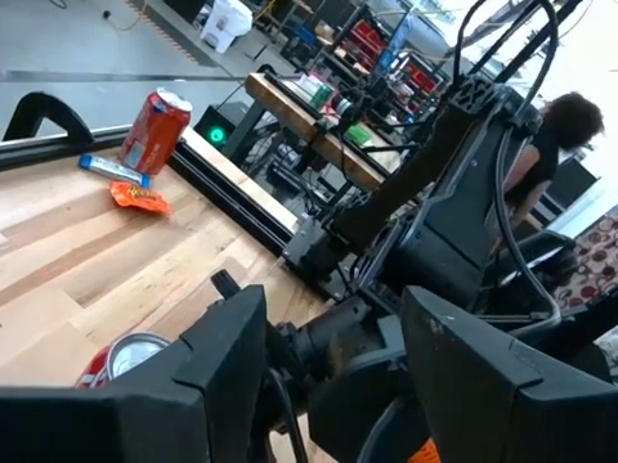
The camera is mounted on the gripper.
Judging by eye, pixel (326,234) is 27.5 inches from the camera.
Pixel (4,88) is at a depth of 80.3 inches.
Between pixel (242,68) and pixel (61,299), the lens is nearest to pixel (61,299).
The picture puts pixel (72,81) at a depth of 98.5 inches.
